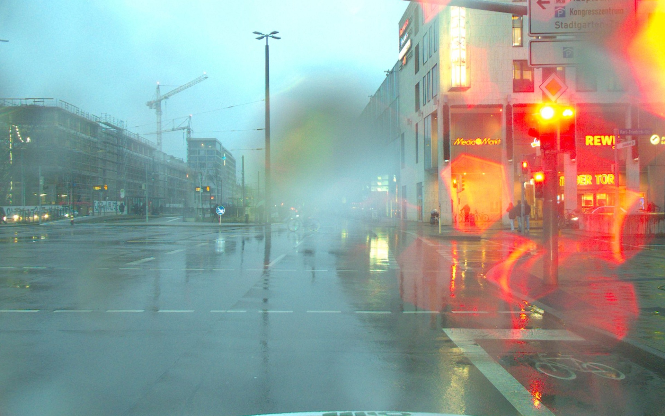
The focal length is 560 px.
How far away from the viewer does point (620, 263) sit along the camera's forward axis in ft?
44.2

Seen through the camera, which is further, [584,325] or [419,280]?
[419,280]

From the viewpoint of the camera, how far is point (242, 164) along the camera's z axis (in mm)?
39467

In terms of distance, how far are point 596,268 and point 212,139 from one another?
100 ft

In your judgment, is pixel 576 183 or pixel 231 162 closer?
pixel 231 162

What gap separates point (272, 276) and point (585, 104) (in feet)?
133

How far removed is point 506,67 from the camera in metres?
10.8

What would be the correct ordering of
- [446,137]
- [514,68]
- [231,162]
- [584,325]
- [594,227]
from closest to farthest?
[584,325], [514,68], [594,227], [231,162], [446,137]

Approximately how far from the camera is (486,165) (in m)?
48.6

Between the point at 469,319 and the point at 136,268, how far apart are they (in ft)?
26.7

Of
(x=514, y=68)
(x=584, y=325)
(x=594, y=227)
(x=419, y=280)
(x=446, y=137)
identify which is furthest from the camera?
(x=419, y=280)

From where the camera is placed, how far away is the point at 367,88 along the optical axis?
184ft

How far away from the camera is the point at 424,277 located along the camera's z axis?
50.9 meters

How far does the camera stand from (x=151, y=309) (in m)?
7.85

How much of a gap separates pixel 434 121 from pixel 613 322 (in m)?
42.8

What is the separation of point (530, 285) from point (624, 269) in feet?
10.1

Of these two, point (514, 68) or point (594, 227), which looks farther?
point (594, 227)

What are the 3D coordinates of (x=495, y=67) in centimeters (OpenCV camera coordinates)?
(304, -253, 1083)

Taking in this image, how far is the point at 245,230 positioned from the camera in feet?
129

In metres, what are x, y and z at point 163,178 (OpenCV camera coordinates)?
(-11.89, -1.69, 38.17)

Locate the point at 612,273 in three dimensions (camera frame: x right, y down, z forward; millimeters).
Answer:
(5909, 1397, 12021)

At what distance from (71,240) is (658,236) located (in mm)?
37492

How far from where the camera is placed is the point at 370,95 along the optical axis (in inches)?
2208
